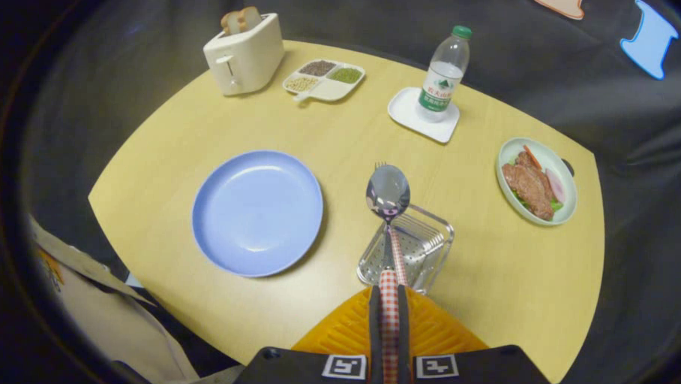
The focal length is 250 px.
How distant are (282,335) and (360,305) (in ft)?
0.78

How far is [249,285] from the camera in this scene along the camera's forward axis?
1.030 ft

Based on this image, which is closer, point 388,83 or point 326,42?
point 388,83

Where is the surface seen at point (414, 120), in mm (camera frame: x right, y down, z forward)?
(141, -164, 452)

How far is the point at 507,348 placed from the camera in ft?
0.18

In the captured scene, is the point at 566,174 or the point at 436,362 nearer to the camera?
the point at 436,362

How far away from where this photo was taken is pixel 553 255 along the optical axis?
29.3cm

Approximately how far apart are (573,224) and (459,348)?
475 millimetres

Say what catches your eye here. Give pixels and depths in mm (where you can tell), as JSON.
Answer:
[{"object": "pale green dish", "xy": [536, 180], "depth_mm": 330}, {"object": "white square coaster", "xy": [411, 114], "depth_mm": 461}, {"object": "spoon", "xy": [388, 192], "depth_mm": 200}, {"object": "wire cutlery holder", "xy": [408, 249]}, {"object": "water bottle", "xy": [445, 73]}, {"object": "cream toaster", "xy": [244, 52], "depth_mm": 401}]

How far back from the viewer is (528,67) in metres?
0.40

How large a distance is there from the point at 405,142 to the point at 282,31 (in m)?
0.72

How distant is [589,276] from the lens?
255mm

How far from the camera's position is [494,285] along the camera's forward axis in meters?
0.29

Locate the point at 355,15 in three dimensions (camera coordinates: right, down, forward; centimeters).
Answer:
(0.4, -58.7, 53.8)

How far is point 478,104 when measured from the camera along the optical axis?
0.48 metres

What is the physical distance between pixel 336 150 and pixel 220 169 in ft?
0.67

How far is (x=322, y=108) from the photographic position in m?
0.48

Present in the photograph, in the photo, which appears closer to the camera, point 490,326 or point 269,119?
point 490,326
